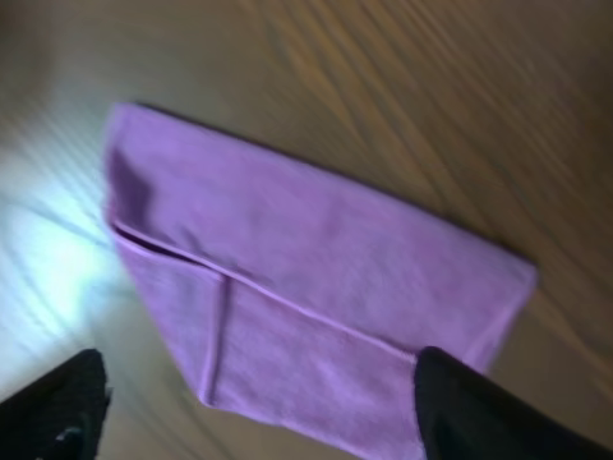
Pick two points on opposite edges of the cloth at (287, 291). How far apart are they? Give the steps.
Actual size ≈ 19.6 cm
Endpoints: (242, 413), (332, 173)
Size in the image = √((332 − 242)² + (413 − 173)²) = 256 px
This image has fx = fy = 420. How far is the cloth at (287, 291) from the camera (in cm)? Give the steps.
Depth = focal length × actual size ÷ size in the image = 420 × 19.6 ÷ 256 = 32.2 cm
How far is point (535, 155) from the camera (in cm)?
28.3
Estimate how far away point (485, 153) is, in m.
0.285
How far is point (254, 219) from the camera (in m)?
0.299
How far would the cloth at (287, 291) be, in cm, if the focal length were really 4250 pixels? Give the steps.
Depth = focal length × actual size ÷ size in the image = 4250 × 19.6 ÷ 256 = 325.4 cm
